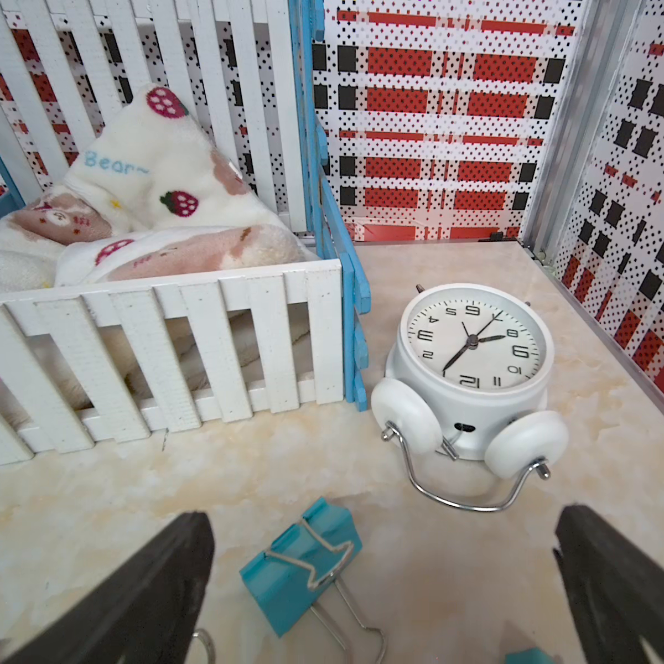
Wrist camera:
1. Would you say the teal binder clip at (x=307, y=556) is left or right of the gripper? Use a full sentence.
Compared with the jaws, the teal binder clip at (x=307, y=556) is off to the left.
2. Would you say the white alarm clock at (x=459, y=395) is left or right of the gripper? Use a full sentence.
Compared with the jaws, the white alarm clock at (x=459, y=395) is off to the right.
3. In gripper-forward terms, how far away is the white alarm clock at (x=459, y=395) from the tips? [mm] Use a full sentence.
Only counting the approach direction, the white alarm clock at (x=459, y=395) is forward of the fingertip plane by 113 millimetres.
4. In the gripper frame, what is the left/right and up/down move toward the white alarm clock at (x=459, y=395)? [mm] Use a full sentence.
The alignment correction needed for the white alarm clock at (x=459, y=395) in the tool frame is 44 millimetres right and 41 millimetres down.
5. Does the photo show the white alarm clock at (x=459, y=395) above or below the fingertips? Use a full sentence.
In the photo, the white alarm clock at (x=459, y=395) is above the fingertips.
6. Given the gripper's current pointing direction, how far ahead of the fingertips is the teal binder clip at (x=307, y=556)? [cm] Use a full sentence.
Depth-wise, along the approach, the teal binder clip at (x=307, y=556) lies in front of the fingers by 4.6 centimetres.
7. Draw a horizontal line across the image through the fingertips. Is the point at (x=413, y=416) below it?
No.
